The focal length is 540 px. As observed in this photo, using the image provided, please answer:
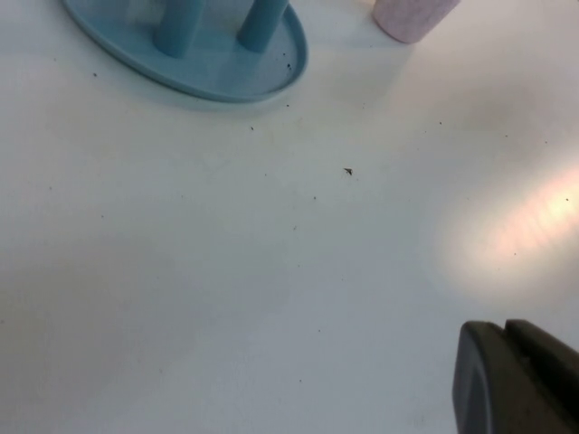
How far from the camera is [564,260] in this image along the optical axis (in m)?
0.436

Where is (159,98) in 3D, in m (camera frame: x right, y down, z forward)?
(-0.077, -0.077, 0.335)

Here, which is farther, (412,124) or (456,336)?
(412,124)

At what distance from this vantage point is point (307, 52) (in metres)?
0.419

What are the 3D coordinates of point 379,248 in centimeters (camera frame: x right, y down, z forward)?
(5.9, 1.5, 34.7)

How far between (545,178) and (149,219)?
37.8cm

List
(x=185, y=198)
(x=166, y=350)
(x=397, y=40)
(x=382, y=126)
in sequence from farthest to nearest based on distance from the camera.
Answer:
(x=397, y=40) → (x=382, y=126) → (x=185, y=198) → (x=166, y=350)

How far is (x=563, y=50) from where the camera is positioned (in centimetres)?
73.3

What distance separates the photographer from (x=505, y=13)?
2.315 feet

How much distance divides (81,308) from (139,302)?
0.025 meters

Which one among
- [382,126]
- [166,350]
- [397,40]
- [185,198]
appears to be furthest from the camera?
[397,40]

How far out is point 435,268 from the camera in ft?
1.181

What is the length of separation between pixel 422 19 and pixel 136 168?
33.4 centimetres

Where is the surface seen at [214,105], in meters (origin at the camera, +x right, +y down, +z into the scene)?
(-0.046, -0.077, 0.353)

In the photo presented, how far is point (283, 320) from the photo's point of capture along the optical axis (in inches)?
11.14

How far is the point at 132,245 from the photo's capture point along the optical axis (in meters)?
0.268

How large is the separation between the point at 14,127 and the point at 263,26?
7.29 inches

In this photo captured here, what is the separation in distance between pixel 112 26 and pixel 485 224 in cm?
29.6

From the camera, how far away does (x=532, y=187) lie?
48.0cm

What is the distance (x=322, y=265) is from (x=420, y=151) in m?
0.165

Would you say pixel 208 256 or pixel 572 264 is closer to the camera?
pixel 208 256

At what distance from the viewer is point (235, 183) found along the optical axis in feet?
1.058

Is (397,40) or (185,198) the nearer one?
(185,198)
